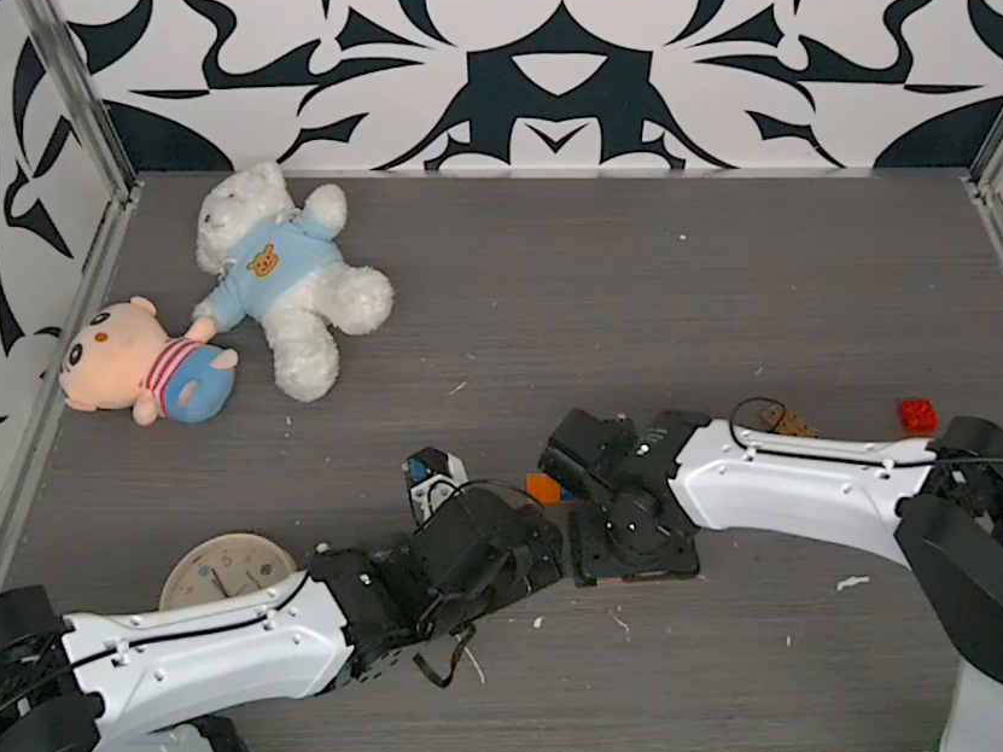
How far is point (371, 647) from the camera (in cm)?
59.4
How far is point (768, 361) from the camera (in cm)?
104.8
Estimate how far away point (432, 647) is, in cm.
85.1
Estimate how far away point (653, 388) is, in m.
1.016
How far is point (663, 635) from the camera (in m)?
0.855
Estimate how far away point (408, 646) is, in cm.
62.4
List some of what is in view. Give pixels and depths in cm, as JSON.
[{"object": "pink doll plush toy", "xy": [186, 377], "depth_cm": 94.5}, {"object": "white teddy bear blue shirt", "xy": [305, 293], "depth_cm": 101.8}]
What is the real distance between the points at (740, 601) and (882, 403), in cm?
28.1
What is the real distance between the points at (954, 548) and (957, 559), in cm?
1.8
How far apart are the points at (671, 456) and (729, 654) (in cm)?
30.7
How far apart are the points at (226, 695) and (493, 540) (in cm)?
20.2
